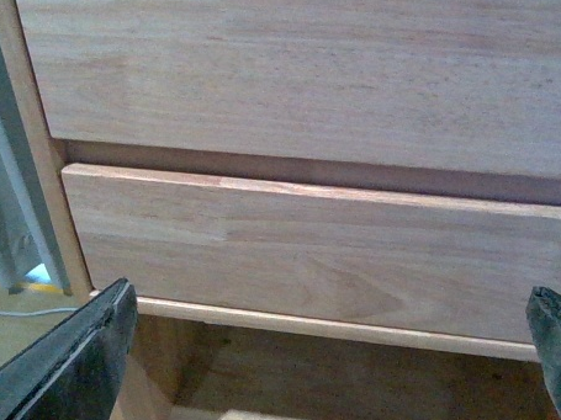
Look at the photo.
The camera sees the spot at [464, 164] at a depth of 34.0 centimeters.
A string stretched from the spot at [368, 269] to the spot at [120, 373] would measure 32.3 centimeters.
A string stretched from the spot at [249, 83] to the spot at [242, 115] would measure 2.5 centimeters.
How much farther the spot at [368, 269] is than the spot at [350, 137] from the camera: 6.0 centimeters.
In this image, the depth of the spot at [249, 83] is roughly 33.2 centimeters.
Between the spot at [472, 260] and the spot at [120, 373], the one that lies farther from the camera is the spot at [472, 260].
